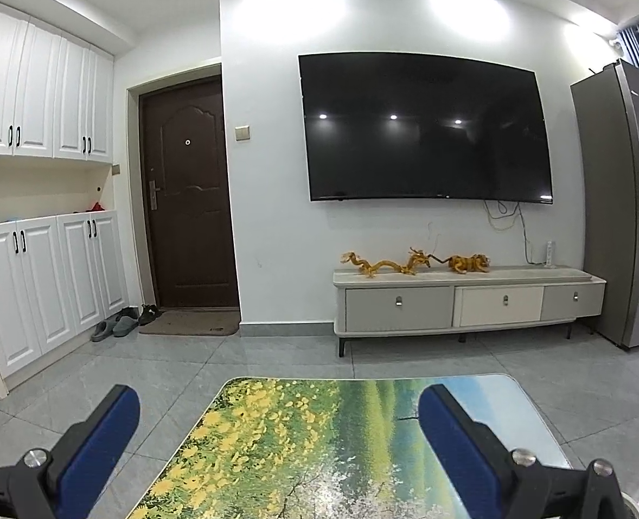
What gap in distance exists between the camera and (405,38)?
5.638 feet

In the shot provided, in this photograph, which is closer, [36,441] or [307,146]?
[36,441]

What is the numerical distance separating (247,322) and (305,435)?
1.682 m

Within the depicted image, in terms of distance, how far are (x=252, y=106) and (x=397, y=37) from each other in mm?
1023

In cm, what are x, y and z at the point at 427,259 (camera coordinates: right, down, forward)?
(60.7, -0.7, 181.2)

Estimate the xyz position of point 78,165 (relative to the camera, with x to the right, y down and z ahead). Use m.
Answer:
(-1.808, -0.776, 1.995)

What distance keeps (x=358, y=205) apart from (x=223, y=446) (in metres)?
1.620

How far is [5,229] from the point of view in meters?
1.230

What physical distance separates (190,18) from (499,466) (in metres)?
3.102

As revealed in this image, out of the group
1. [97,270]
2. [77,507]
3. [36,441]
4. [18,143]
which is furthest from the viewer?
[97,270]

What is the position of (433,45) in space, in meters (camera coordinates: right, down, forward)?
(0.756, -1.359, 1.714)

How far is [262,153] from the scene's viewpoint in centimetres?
188.8

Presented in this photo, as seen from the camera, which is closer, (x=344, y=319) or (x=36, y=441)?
(x=36, y=441)

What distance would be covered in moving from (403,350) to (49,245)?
226.9 cm

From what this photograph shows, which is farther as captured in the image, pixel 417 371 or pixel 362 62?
pixel 362 62

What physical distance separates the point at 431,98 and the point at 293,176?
0.951 metres

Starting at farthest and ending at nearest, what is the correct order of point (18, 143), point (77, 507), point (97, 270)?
point (97, 270), point (18, 143), point (77, 507)

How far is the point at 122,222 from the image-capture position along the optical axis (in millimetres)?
2420

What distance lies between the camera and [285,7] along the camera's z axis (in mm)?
1721

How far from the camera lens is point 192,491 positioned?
32.7 cm

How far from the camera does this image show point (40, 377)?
137.3 centimetres

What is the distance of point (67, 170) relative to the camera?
196.6cm

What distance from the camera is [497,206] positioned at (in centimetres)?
185.3
